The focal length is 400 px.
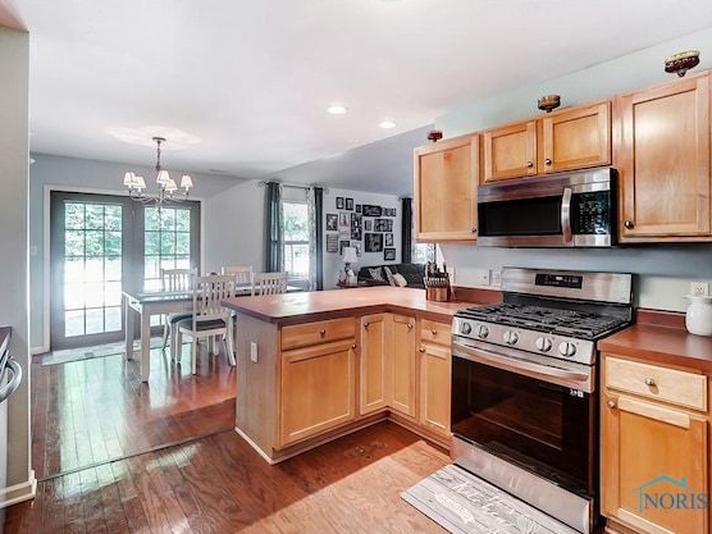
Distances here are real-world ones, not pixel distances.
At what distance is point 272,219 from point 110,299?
2465 millimetres

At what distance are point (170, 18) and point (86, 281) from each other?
4.20 m

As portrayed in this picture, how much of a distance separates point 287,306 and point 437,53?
171 centimetres

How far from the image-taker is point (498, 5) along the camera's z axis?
170 cm

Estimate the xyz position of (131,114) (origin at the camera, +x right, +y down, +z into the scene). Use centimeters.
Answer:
(-178, -121, 319)

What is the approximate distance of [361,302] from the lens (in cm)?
275

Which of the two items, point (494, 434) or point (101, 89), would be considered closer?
point (494, 434)

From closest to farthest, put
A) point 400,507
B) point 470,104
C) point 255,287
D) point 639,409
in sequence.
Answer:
point 639,409
point 400,507
point 470,104
point 255,287

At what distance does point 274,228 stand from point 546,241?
4.87m

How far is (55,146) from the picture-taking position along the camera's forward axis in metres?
4.27

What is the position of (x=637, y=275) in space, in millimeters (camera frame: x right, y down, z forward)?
(1510, 48, 2094)

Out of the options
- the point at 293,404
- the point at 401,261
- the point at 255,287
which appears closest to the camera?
the point at 293,404

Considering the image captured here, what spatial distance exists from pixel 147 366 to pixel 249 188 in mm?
3270

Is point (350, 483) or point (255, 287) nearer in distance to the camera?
point (350, 483)

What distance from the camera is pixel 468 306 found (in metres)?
2.64

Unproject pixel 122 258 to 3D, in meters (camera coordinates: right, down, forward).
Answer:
(-2.99, -0.12, 5.17)

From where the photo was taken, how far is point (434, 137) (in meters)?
2.81

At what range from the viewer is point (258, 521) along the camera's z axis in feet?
6.12

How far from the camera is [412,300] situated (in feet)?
9.58

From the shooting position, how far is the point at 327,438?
8.55ft

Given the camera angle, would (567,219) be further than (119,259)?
No

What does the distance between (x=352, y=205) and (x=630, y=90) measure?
5802 millimetres

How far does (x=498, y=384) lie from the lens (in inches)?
79.9
